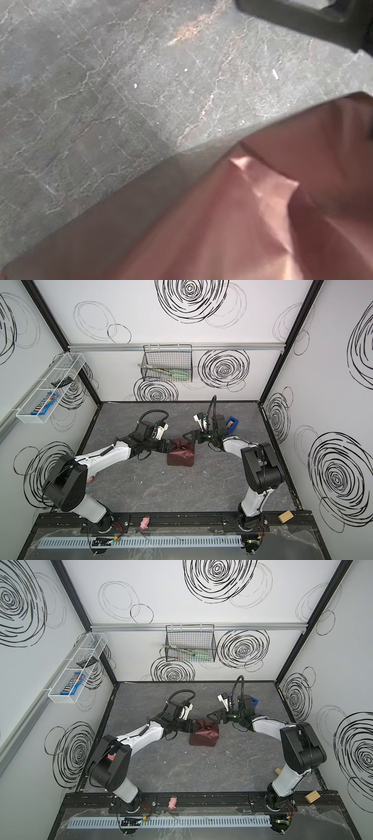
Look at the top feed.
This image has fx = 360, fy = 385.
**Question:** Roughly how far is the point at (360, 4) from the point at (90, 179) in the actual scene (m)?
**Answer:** Around 0.161 metres.

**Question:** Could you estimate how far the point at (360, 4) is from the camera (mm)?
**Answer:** The depth is 173 millimetres.

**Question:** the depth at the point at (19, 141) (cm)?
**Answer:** Estimated at 18.9 centimetres.

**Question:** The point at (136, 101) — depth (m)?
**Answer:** 0.239 metres, roughly.

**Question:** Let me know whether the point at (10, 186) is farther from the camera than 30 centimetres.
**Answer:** No.

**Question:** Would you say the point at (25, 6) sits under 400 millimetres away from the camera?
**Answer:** Yes.

